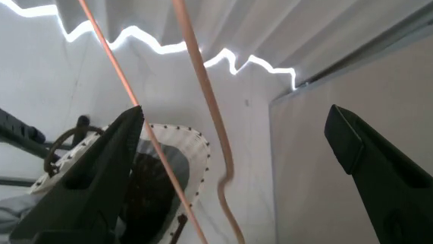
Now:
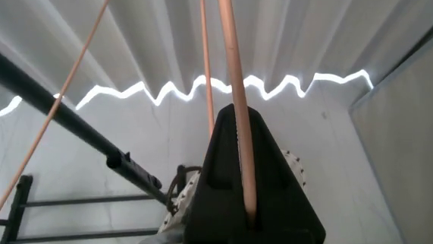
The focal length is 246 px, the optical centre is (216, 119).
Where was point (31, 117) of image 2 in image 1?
out of view
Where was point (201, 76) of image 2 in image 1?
[133, 26]
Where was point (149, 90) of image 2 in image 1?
[62, 20]
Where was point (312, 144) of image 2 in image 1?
[228, 126]
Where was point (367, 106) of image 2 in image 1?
[285, 104]
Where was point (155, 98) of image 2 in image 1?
[68, 32]
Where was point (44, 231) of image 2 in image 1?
out of view
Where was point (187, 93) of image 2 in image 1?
[111, 41]
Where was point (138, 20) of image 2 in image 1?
out of view
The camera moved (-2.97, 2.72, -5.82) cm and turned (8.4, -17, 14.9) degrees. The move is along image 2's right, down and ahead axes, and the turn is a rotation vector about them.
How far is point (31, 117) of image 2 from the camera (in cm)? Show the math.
In image 1: out of view, so can't triangulate
Estimated depth ~ 128.6 cm
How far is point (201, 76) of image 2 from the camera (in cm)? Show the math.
In image 1: (133, 26)
Lens distortion: small
With the camera's turn undone = (133, 26) rotated by (-8.4, 17, -14.9) degrees = (196, 82)
Shift in y = 82 - 76 = 6 px, too small to triangulate
Estimated depth ~ 123.9 cm
